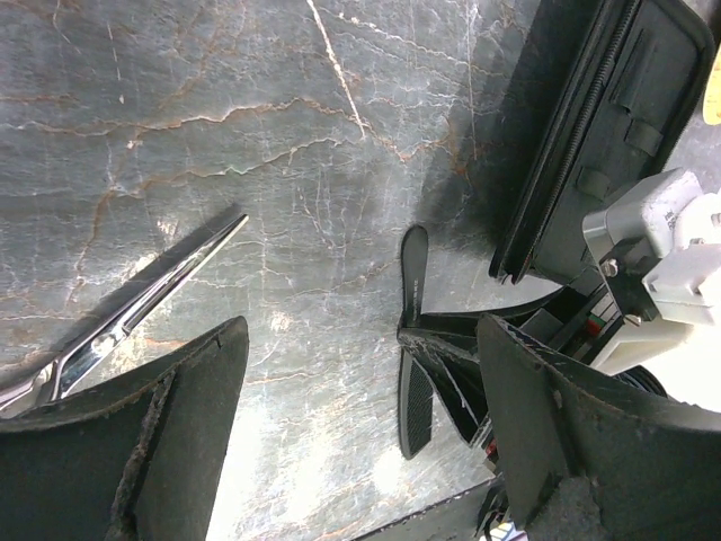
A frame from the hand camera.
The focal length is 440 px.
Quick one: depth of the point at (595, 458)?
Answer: 72 millimetres
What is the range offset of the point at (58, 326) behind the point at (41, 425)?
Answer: 96 millimetres
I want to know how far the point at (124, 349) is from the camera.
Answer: 176 millimetres
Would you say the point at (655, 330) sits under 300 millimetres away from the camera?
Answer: Yes
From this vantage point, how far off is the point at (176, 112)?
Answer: 155 millimetres
